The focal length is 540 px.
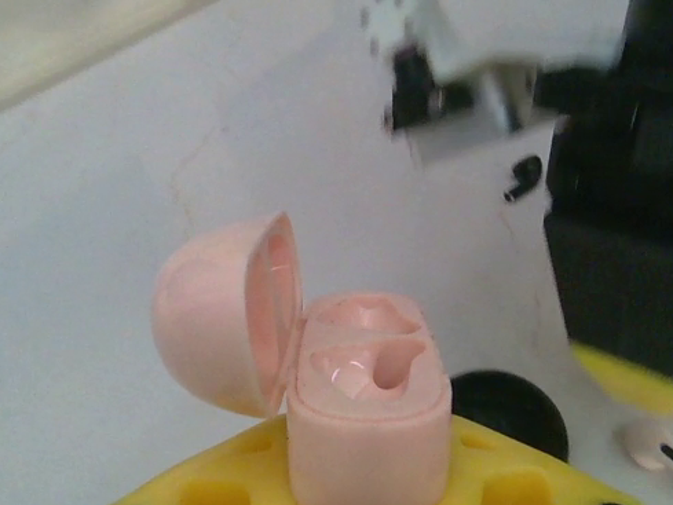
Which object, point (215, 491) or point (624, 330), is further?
point (624, 330)

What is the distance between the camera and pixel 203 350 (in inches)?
2.58

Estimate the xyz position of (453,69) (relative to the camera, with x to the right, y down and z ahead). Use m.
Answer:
(0.034, -0.053, 0.155)

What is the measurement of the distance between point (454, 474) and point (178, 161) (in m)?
0.334

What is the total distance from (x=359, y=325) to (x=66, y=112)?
1.496 ft

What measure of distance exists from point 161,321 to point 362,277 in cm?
19.5

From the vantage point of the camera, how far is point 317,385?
6.6 cm

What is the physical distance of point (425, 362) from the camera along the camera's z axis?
7.3 cm

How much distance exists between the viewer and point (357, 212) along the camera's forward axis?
0.295 m

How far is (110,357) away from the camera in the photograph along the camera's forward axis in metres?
0.250

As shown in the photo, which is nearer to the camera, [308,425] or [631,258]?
[308,425]

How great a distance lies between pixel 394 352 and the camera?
0.077 meters

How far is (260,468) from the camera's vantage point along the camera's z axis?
0.072m

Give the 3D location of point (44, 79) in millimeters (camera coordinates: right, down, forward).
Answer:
(-279, -166, 527)

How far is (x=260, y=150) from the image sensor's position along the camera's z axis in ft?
1.181

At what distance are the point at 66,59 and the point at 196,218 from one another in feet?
1.094

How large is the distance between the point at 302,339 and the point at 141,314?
21.0 cm

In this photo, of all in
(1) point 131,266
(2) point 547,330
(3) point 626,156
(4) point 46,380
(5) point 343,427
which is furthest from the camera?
(1) point 131,266

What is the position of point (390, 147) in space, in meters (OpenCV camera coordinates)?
(0.034, -0.065, 0.335)

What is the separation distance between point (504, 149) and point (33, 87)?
44.9 cm

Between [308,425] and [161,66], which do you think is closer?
[308,425]

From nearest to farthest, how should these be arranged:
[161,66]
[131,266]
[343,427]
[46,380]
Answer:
[343,427]
[46,380]
[131,266]
[161,66]

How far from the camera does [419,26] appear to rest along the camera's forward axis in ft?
0.513
